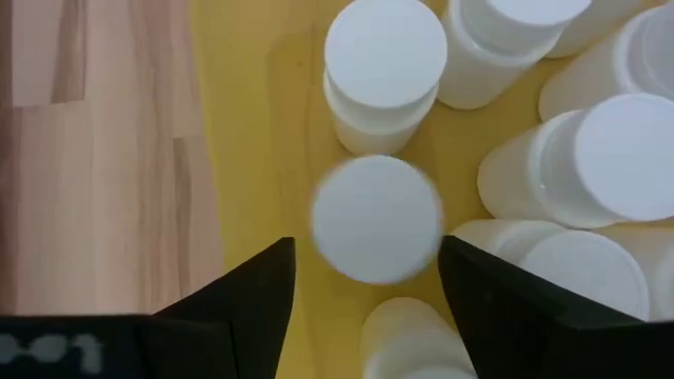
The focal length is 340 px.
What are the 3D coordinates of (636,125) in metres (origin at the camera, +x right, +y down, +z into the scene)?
(0.079, -0.018, 0.090)

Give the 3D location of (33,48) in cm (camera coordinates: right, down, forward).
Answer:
(-16.6, -7.8, 18.3)

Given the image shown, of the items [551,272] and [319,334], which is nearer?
[551,272]

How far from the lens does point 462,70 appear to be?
12.9cm

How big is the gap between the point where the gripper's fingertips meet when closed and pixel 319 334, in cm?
7.3

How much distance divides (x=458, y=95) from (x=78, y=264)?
20.2 centimetres

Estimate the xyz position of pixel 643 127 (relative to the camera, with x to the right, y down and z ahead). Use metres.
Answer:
(0.081, -0.017, 0.090)

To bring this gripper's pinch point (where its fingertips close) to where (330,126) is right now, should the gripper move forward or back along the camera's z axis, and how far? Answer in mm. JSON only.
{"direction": "forward", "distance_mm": 60}

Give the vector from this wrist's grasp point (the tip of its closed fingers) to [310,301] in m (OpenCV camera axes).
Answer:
(-0.024, 0.033, 0.053)

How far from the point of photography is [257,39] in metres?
0.175

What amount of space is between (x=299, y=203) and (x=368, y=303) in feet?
0.190

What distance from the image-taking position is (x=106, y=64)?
0.588 ft

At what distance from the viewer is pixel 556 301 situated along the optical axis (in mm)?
63

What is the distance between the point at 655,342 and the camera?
40 mm

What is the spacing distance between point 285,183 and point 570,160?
11.7 cm

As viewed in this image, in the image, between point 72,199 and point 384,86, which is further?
point 72,199

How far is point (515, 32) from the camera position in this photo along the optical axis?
0.101m

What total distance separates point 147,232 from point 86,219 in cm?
3.4

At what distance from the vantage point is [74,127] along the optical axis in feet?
0.581

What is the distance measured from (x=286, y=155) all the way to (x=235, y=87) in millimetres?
44

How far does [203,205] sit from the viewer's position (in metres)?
0.169

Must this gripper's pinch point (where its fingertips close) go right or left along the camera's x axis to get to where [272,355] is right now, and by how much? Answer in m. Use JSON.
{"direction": "left", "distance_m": 0.027}

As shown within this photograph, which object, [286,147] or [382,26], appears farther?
[286,147]

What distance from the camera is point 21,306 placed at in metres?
0.170

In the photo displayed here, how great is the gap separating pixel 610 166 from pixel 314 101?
12.3 cm
